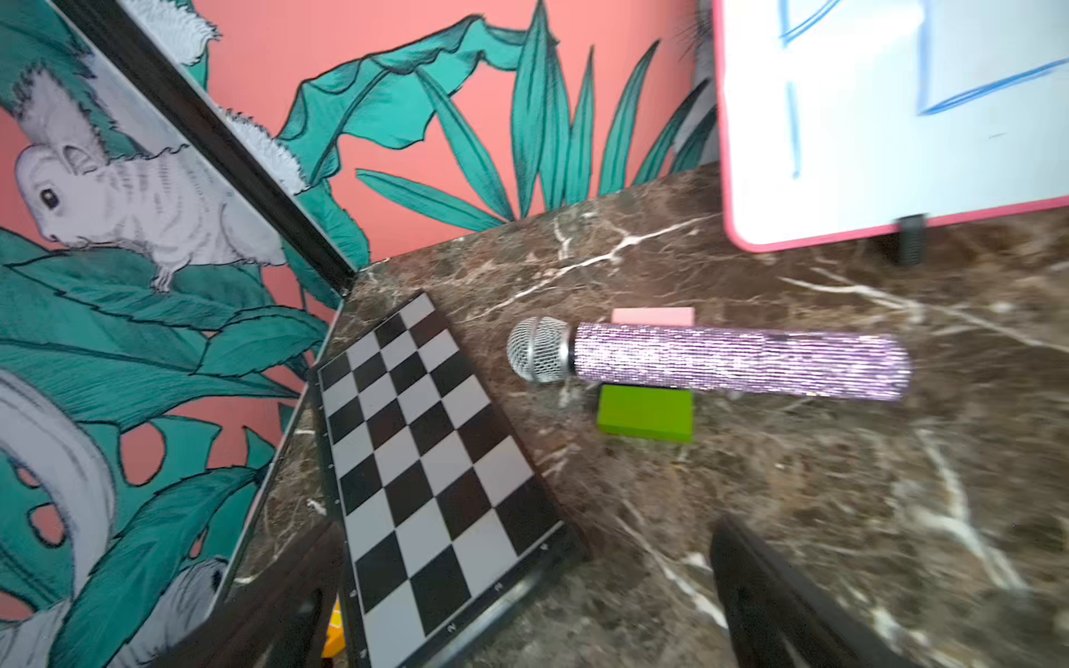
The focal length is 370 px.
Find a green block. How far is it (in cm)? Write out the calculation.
Position in the image: (636, 411)
Opposite edges: (599, 409), (692, 417)
Apparent size = √((692 − 599)² + (417 − 409)²) = 93 px
True size ≈ 6.0 cm
Depth = focal length × true size / apparent size = 370 × 6.0 / 93 = 23.9 cm
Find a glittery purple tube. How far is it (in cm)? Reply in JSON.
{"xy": [696, 358], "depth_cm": 23.9}
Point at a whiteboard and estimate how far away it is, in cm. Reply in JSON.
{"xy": [896, 107], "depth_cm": 23.8}
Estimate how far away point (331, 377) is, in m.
0.359
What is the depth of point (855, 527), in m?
0.192
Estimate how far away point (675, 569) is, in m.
0.207
